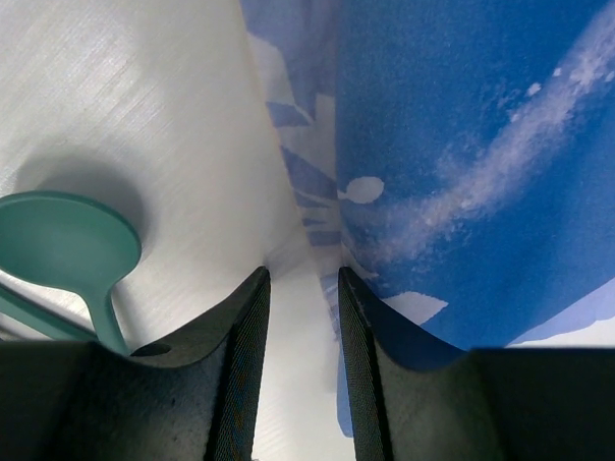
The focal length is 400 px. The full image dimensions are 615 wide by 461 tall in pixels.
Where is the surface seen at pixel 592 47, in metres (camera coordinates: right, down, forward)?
(0.065, -0.042, 0.090)

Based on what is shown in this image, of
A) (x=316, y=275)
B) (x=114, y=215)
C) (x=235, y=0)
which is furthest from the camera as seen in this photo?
(x=316, y=275)

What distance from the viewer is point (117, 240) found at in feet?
0.387

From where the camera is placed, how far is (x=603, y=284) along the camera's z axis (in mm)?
139

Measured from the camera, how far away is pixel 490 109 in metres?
0.093

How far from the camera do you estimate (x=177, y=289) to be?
141 mm

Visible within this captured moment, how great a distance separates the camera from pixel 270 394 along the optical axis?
0.188 metres

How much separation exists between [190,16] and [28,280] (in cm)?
9.1

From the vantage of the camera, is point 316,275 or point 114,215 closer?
point 114,215

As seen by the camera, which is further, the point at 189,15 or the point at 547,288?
the point at 547,288

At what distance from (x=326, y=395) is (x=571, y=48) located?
17.2 centimetres

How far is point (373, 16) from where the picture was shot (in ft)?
0.263

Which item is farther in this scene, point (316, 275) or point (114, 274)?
point (316, 275)

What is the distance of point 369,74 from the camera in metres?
0.087

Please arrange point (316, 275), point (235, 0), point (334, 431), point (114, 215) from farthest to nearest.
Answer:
point (334, 431), point (316, 275), point (114, 215), point (235, 0)

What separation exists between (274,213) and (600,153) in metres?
0.095

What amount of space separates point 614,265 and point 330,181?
0.100 m

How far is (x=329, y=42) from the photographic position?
0.096 meters

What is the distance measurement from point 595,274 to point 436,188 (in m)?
0.075

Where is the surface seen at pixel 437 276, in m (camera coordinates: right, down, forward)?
(0.039, 0.014, 0.120)

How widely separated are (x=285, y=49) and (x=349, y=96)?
2.2cm

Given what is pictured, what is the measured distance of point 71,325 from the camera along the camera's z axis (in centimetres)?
14.1

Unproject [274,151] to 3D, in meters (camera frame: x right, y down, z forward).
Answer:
(-0.010, -0.024, 0.119)
